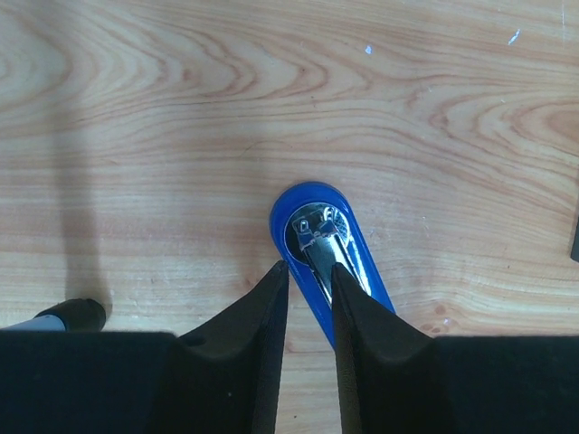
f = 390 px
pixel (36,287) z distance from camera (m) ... 0.175
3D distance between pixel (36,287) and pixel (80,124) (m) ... 0.075
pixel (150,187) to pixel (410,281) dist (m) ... 0.126
